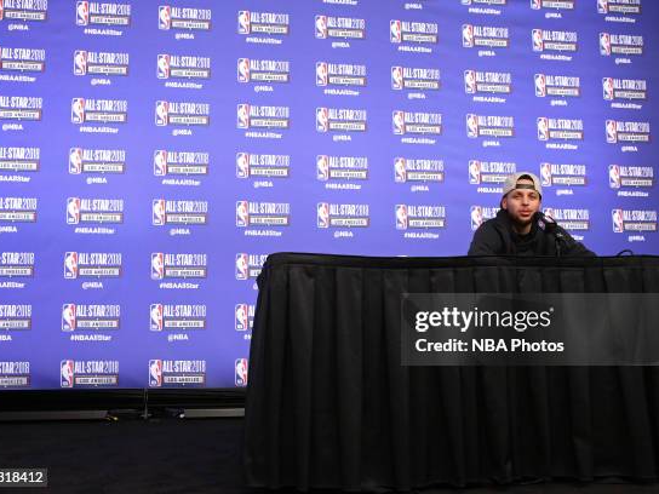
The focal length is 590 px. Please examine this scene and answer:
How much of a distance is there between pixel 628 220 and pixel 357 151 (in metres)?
2.04

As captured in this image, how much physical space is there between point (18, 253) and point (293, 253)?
101 inches

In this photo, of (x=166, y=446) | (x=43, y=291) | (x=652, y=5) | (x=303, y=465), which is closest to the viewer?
(x=303, y=465)

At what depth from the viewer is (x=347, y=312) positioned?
196cm

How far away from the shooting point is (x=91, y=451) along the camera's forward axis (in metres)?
2.76

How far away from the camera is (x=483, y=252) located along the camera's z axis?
106 inches

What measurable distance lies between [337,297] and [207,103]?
250cm

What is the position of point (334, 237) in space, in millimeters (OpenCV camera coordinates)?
(37, -62, 4012)

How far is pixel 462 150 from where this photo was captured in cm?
419

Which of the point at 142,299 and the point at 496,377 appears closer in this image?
the point at 496,377

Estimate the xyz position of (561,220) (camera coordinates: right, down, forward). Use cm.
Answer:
(166, -19, 421)

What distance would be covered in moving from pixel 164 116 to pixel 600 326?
10.0ft

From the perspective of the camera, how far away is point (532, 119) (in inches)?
169

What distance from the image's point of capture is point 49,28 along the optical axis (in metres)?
3.97

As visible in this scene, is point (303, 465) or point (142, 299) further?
point (142, 299)

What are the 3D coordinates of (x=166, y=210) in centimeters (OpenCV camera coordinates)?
(-108, -24, 391)

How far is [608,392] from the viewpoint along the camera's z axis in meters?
2.02

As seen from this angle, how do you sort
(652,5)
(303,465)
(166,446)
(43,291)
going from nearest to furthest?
(303,465) < (166,446) < (43,291) < (652,5)

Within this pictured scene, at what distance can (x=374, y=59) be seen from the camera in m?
4.19

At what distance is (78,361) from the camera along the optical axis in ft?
12.3

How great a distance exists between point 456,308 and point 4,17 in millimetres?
3658

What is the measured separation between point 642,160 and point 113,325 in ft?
12.8
